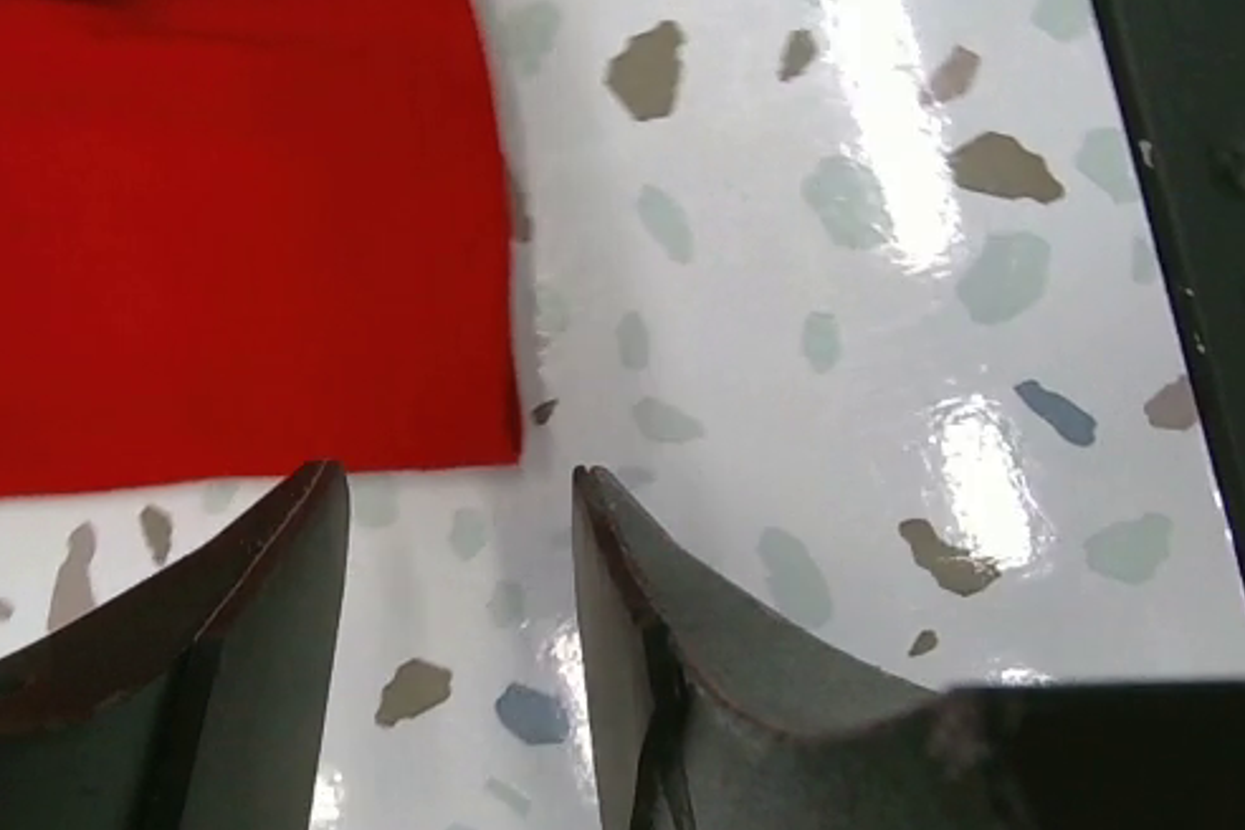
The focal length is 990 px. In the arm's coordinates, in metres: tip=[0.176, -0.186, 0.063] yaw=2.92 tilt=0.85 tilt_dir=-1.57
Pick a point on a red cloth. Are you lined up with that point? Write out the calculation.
Red cloth: pixel (94, 160)
Spot straight below the gripper: (533, 438)
Offset right in the image ≈ -0.098 m
Offset up in the image ≈ 0.059 m
Image right, in the arm's axes = (cos(yaw), sin(yaw)) = (cos(2.92), sin(2.92)) = (-0.976, 0.220)
Image up, in the arm's axes = (-sin(yaw), cos(yaw)) = (-0.220, -0.976)
Move = offset right × image right + offset up × image up = -0.098 × (-0.976, 0.220) + 0.059 × (-0.220, -0.976) = (0.083, -0.079) m
Target = tip + move = (0.176, -0.186) + (0.083, -0.079) = (0.259, -0.265) m
Distance to move = √(0.083² + (-0.079)²) = 0.115 m
Lined up (within 0.02 m)? 0.115 ≥ 0.02, so no
